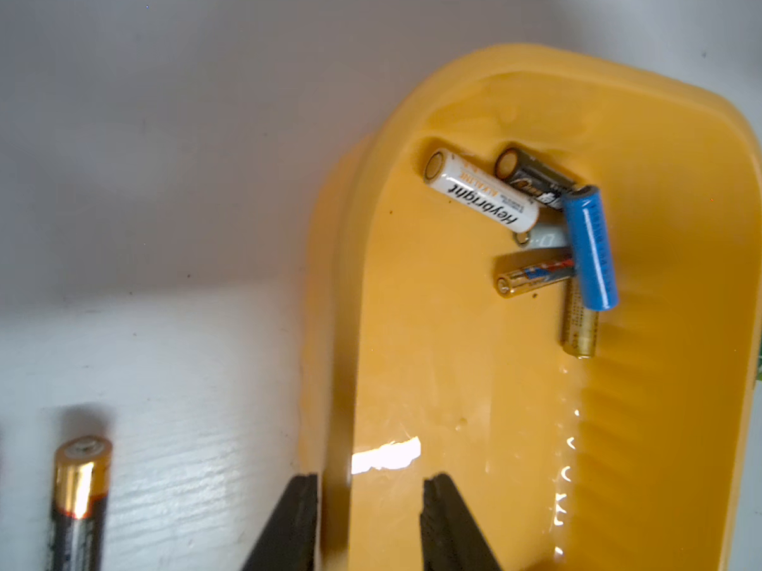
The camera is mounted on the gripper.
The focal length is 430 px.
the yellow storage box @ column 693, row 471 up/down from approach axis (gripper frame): down by 6.2 cm
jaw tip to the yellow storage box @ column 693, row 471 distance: 15.1 cm
